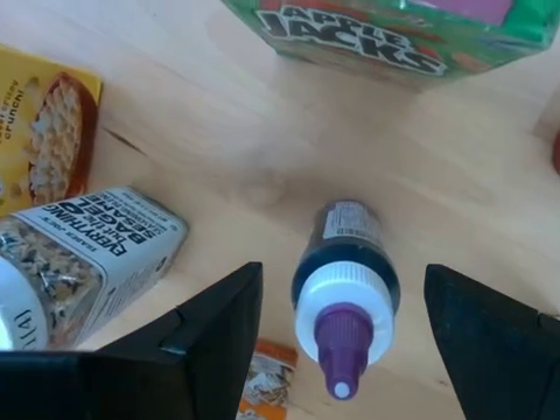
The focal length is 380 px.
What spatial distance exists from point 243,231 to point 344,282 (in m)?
0.109

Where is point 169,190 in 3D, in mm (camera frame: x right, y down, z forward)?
(-58, -10, 205)

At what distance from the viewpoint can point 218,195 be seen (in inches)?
7.90

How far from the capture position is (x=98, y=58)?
197 mm

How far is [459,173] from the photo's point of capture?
0.175 m

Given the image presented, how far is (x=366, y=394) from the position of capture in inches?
8.20

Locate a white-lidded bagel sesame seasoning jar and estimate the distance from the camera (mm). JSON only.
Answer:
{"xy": [60, 274], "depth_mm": 125}

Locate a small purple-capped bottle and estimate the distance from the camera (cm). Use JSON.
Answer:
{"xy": [338, 280], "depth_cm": 10.1}

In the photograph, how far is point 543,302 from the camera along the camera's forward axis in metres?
0.180

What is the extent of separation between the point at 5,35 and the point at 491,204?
260 millimetres

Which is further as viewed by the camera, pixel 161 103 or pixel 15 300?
pixel 161 103

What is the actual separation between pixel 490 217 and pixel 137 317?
201 mm

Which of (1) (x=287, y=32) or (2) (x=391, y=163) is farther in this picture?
(2) (x=391, y=163)

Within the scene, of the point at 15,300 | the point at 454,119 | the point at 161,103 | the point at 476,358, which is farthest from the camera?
the point at 161,103

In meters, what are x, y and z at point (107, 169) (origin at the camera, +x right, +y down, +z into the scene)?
(-0.092, -0.022, 0.209)

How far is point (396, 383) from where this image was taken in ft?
0.667

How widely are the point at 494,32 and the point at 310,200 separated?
0.136 meters

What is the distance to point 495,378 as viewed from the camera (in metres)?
0.069

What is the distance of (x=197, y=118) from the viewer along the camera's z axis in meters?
0.194
